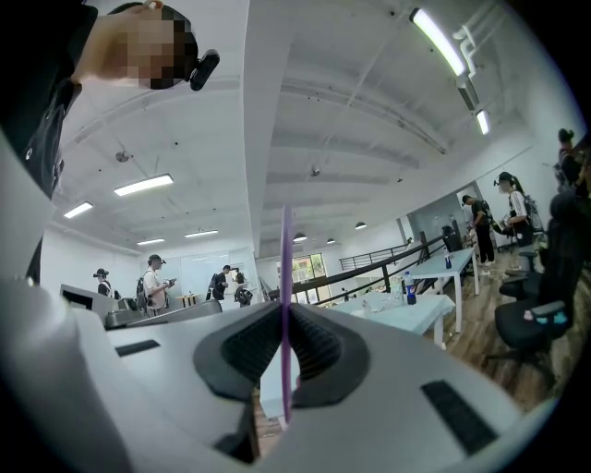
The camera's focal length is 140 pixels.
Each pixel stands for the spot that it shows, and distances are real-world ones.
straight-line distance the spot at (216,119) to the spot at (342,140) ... 2.59 meters
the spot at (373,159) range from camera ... 3.53 meters
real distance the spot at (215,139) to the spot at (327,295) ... 9.99 meters
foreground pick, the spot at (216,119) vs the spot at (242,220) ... the spot at (216,119)
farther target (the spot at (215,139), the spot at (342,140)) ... the spot at (342,140)
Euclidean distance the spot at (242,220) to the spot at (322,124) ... 4.66 meters
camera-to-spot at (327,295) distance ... 9.10 meters
